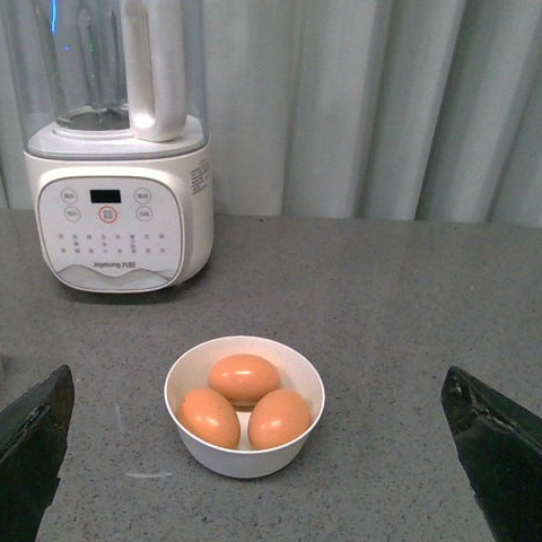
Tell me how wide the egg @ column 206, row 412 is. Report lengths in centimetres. 3.5 cm.
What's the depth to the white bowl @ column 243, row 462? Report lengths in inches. 11.8 in.
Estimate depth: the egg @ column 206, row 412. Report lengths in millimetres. 320 mm.
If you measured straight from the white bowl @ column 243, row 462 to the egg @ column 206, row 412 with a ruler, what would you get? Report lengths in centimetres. 4.2 cm.
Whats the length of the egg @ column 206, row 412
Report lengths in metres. 0.049 m.
